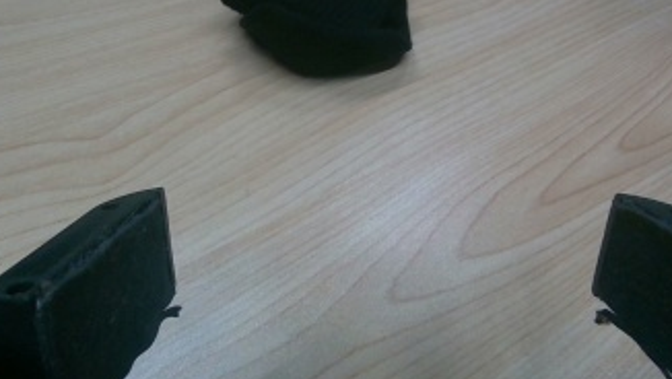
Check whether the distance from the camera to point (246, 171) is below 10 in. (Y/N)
Y.

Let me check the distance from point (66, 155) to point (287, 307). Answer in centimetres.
10.6 cm.

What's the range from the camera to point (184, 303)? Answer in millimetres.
132 mm.

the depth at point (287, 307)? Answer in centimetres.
13.2 cm.

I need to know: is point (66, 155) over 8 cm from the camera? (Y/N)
Y.

